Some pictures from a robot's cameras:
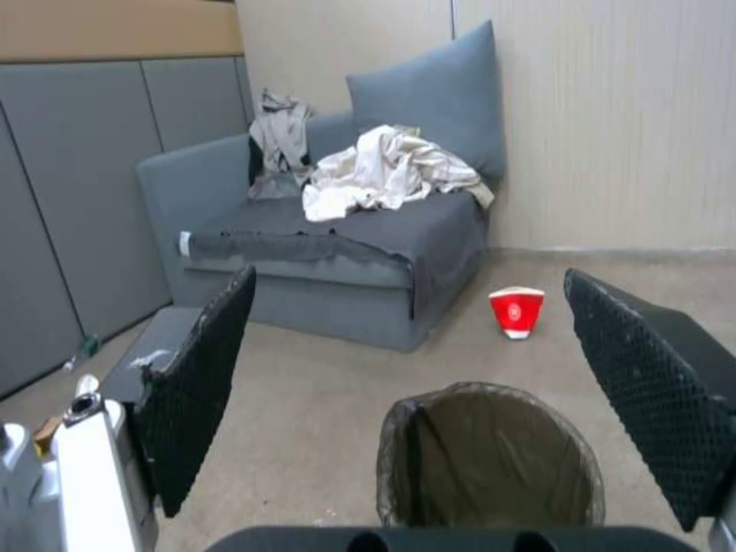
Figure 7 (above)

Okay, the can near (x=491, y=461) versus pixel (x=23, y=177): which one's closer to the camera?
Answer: the can near (x=491, y=461)
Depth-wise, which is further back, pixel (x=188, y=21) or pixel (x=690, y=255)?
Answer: pixel (x=188, y=21)
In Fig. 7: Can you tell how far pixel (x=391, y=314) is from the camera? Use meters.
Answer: 1.13 m
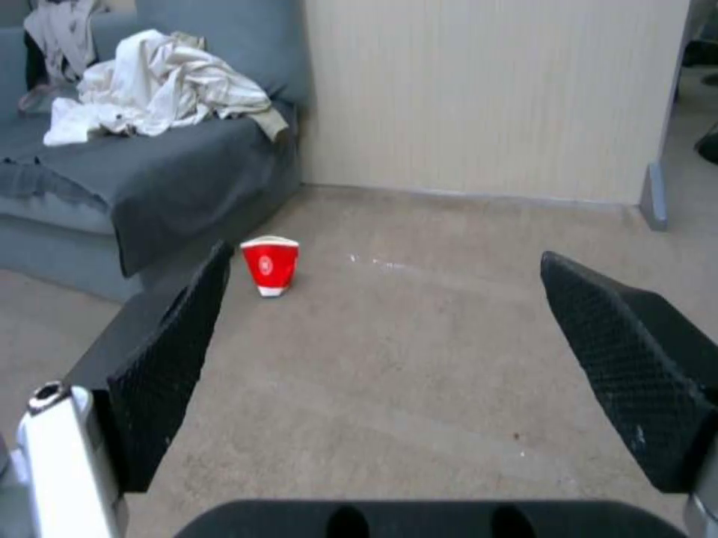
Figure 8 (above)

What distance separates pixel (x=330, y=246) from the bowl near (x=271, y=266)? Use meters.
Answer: 0.24 m
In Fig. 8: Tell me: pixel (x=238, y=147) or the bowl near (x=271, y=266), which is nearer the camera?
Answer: the bowl near (x=271, y=266)
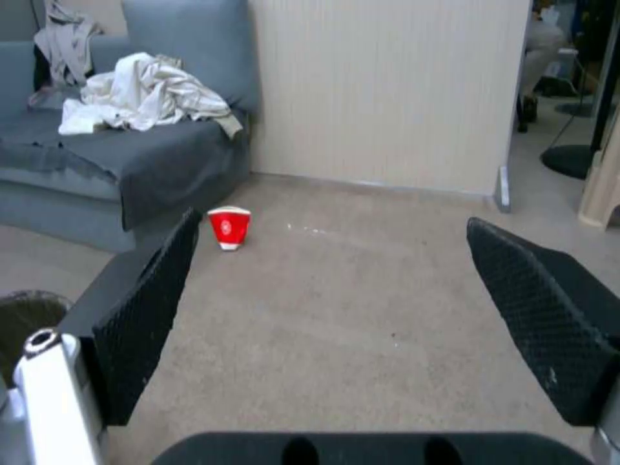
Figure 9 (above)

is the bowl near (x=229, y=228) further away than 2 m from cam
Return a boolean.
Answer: false
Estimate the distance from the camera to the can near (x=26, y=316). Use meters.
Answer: 0.49 m
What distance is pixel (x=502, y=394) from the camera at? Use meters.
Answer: 0.63 m
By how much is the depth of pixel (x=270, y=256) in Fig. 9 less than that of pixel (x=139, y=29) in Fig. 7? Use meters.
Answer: 0.59 m
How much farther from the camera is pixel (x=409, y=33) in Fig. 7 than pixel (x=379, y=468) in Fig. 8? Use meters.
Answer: 1.06 m
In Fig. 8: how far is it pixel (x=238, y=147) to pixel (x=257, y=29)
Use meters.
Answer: 0.34 m
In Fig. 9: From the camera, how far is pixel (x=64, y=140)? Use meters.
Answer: 1.11 m
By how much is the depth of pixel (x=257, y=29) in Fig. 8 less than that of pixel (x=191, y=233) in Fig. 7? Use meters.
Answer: 0.43 m
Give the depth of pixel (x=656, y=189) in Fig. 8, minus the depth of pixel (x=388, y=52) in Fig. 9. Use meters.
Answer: -0.28 m
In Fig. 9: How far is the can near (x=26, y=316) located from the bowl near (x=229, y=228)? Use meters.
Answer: 0.65 m
